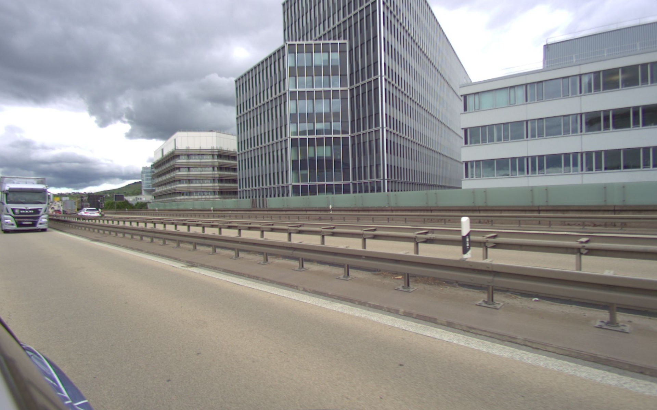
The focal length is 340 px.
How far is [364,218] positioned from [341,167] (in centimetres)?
3931

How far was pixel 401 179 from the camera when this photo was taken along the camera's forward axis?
210ft

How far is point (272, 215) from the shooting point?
3161 cm

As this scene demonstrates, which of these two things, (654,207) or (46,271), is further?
(654,207)

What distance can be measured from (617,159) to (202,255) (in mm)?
45367

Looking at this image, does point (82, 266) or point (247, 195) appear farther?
point (247, 195)

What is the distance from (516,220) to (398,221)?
787 cm

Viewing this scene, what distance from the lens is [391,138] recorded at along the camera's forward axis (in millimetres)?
59776

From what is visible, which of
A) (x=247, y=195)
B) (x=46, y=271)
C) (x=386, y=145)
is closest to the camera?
(x=46, y=271)

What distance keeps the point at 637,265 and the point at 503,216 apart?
37.2ft

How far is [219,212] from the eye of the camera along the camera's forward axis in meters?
41.7

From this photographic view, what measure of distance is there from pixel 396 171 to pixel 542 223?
4401 centimetres

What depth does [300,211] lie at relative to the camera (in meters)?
30.8

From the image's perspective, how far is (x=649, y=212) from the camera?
14.8 metres

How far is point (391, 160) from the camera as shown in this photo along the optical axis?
5972 cm

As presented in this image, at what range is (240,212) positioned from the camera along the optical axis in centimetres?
3824

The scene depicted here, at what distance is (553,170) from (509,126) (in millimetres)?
9636

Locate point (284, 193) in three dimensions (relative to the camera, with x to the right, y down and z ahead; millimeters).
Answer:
(-7477, -1876, 64961)

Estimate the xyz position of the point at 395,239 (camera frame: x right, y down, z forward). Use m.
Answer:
(1.60, 0.78, 7.61)

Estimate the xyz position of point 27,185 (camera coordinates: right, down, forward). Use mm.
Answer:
(-22172, -1373, 25625)

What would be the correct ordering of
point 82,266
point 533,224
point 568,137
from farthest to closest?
1. point 568,137
2. point 533,224
3. point 82,266

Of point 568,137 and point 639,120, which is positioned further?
point 639,120

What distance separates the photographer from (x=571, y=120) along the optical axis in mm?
33423
